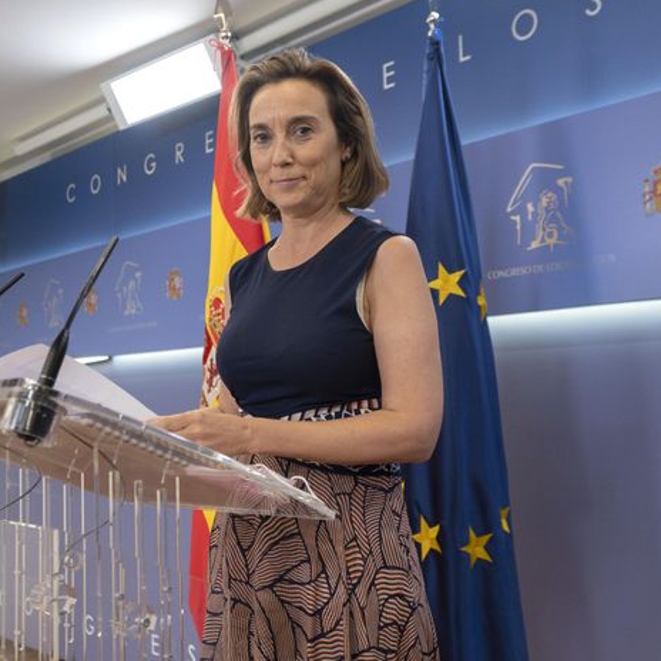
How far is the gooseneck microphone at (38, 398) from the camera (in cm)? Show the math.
Opposite edges: (119, 240), (4, 429)
True size parallel to the image plane ≈ 18.2 cm
Size in pixels = √((119 − 4)² + (429 − 240)²) = 221 px
Focal length ≈ 1040 px
Distance = focal length × true size / size in pixels = 1040 × 18.2 / 221 = 85.6 cm
